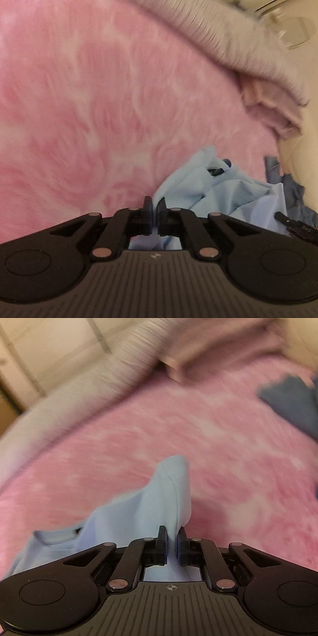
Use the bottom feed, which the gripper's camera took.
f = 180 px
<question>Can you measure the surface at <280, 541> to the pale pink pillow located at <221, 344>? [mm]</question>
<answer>542 mm.</answer>
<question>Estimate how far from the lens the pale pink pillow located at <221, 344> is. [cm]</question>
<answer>42.2 cm.</answer>
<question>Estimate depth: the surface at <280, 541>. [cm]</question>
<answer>14.9 cm.</answer>
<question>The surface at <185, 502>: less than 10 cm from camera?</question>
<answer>No.</answer>
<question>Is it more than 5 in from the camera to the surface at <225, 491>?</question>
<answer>Yes.</answer>
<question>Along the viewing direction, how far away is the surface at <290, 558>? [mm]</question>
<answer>134 mm.</answer>
